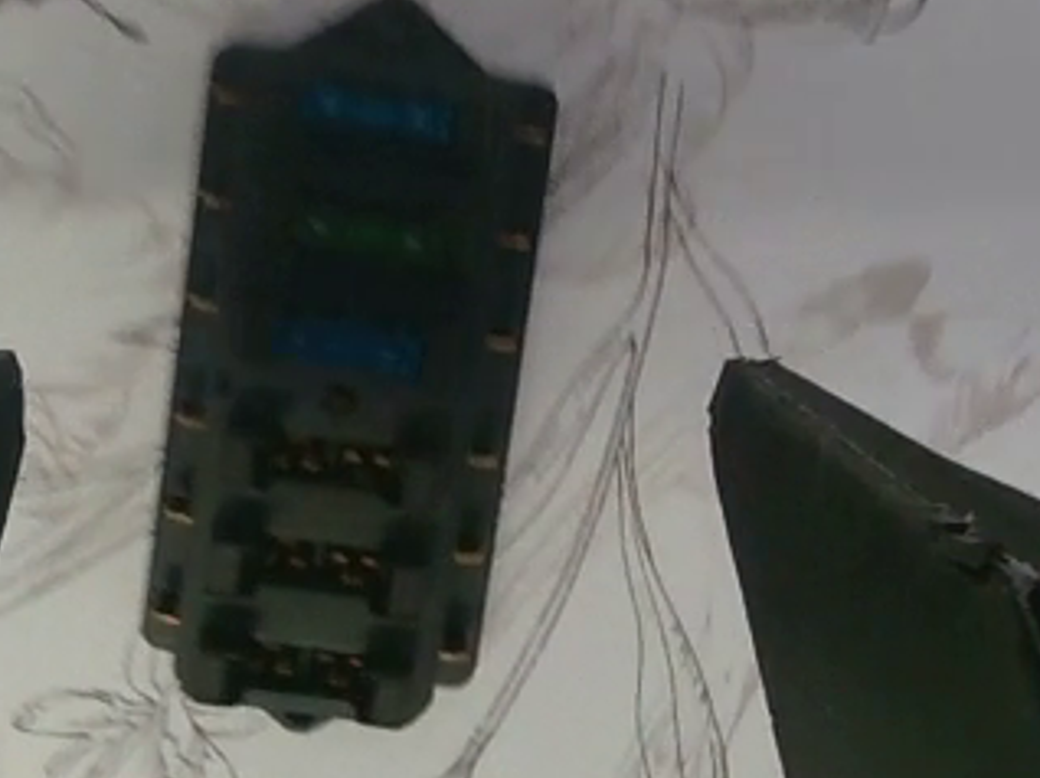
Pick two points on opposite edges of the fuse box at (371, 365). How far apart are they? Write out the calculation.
Physical size ≈ 5.0 cm
Endpoints: (177, 341), (518, 384)
Size in pixels = √((518 − 177)² + (384 − 341)²) = 344 px
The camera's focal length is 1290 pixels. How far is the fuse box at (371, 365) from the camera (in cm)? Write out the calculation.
Depth = focal length × physical size ÷ size in pixels = 1290 × 5.0 ÷ 344 = 18.8 cm
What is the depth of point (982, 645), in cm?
8.6
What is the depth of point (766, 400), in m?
0.135
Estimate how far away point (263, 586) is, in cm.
17.9
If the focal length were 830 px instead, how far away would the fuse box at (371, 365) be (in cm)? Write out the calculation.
Depth = focal length × physical size ÷ size in pixels = 830 × 5.0 ÷ 344 = 12.1 cm
